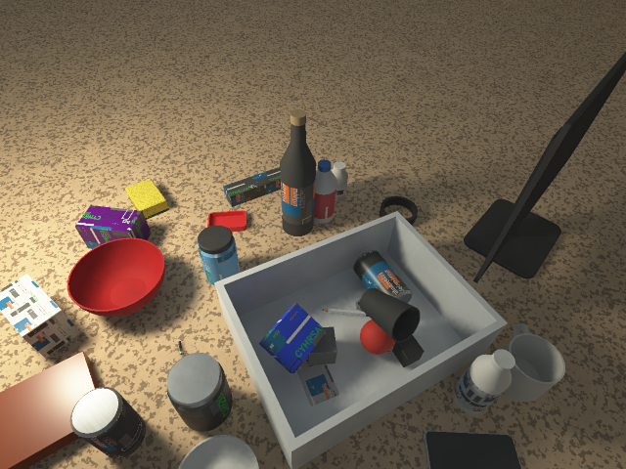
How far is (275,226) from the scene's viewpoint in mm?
933

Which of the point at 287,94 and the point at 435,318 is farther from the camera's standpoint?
the point at 287,94

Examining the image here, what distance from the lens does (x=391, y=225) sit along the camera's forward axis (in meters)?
0.813

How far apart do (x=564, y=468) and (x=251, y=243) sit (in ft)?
2.302

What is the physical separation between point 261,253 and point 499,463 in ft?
1.913

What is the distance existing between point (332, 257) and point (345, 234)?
5.9cm

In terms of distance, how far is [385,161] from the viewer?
112.4cm

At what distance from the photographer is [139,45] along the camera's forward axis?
1620 mm

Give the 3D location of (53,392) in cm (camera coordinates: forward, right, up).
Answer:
(62.4, -42.3, -25.7)

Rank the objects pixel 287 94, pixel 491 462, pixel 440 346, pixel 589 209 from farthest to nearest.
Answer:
1. pixel 287 94
2. pixel 589 209
3. pixel 440 346
4. pixel 491 462

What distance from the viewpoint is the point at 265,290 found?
0.744 m

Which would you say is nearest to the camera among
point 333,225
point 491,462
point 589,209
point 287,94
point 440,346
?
point 491,462

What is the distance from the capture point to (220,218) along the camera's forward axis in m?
0.941

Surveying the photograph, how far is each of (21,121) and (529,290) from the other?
1.511 m

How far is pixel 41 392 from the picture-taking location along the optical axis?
24.55 inches

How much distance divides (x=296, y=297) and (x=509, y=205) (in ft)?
2.018

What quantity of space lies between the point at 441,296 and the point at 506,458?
0.918ft

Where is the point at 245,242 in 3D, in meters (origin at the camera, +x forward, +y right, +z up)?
(0.894, -0.156, -0.019)

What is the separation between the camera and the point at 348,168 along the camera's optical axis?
1.096m

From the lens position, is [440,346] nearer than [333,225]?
Yes

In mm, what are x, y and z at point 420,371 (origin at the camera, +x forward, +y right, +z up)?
(574, 160, -206)

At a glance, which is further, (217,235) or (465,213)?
(465,213)

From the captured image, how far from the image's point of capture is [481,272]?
2.303 feet
